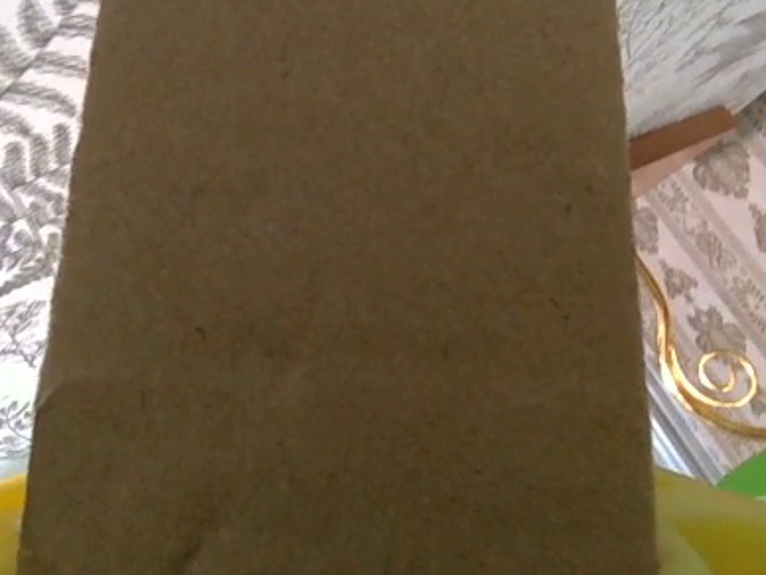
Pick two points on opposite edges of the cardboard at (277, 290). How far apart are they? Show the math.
True size ≈ 4.6 cm
Opposite edges: (56, 290), (634, 290)
Size in the image = 634 - 56 = 578 px
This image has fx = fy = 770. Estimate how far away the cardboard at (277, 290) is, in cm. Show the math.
Distance from the camera = focal length × true size / size in the image = 770 × 4.6 / 578 = 6.1 cm
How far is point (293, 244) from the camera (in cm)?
6.1
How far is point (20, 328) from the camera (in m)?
0.200
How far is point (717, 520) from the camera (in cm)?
6.9
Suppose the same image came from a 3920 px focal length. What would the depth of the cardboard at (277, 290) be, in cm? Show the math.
Distance from the camera = focal length × true size / size in the image = 3920 × 4.6 / 578 = 31.2 cm
